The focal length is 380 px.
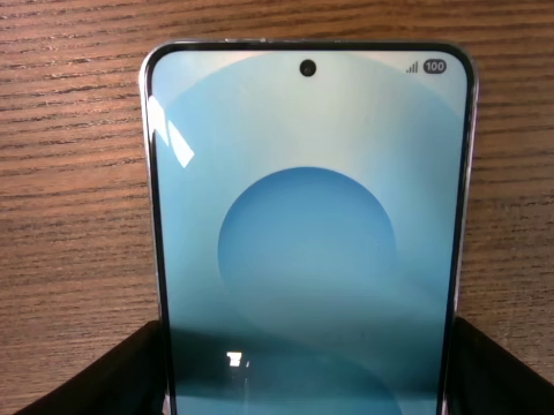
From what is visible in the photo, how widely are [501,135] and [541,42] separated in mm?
22

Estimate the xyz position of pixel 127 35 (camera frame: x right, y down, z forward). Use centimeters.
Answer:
(-3.4, -3.9, 8.8)

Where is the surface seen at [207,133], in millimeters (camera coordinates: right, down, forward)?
(-15, -16, 84)

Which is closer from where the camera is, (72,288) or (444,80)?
(444,80)

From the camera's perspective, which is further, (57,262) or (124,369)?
(57,262)

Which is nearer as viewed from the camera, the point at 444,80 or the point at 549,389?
the point at 549,389

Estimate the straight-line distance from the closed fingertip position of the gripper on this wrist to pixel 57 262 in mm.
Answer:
66

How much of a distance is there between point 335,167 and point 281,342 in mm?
44

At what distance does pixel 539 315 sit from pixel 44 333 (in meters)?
0.132

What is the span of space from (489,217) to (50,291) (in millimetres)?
114

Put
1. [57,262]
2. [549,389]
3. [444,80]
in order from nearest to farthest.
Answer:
[549,389], [444,80], [57,262]

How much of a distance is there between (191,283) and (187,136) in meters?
0.034

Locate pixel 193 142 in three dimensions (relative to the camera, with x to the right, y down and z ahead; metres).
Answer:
(-0.018, -0.014, 0.085)

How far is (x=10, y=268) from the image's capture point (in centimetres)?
10.2

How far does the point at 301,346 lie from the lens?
0.298ft

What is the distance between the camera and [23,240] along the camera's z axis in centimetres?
10.0

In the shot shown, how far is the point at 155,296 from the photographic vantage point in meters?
0.100

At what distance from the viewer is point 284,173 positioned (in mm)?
84

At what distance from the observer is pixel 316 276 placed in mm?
87

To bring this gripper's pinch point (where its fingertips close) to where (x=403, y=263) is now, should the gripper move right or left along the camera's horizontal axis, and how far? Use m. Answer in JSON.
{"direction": "right", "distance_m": 0.023}

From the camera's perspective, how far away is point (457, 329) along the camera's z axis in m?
0.082

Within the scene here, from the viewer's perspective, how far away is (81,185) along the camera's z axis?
0.313 ft

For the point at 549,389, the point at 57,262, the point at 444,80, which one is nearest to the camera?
the point at 549,389

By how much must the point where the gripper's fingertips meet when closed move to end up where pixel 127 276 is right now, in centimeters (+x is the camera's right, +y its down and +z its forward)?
(-4.5, -1.6, 0.4)

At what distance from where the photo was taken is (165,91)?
8.4cm
